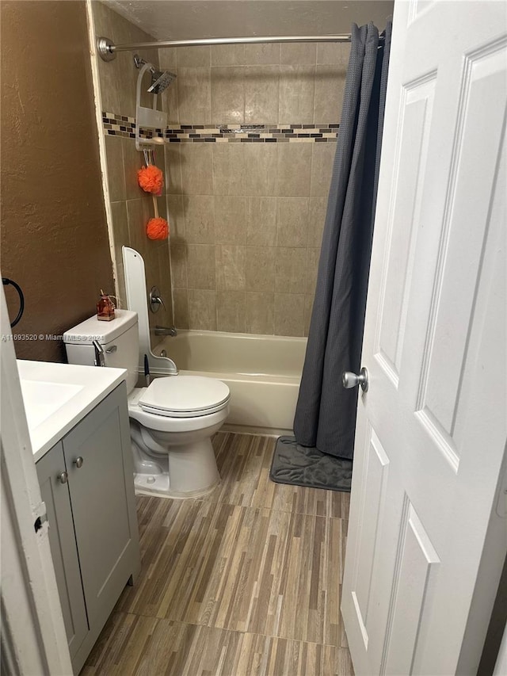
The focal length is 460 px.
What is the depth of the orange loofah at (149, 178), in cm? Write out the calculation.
Edges: (151, 164), (151, 195)
True size ≈ 16.3 cm
Apparent size = 195 − 164 = 31 px
Distance = focal length × true size / apparent size = 460 × 16.3 / 31 = 241.9 cm
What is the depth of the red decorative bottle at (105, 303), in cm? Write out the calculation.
Edges: (101, 289), (101, 320)
True size ≈ 13.6 cm
Apparent size = 320 − 289 = 31 px
Distance = focal length × true size / apparent size = 460 × 13.6 / 31 = 201.8 cm
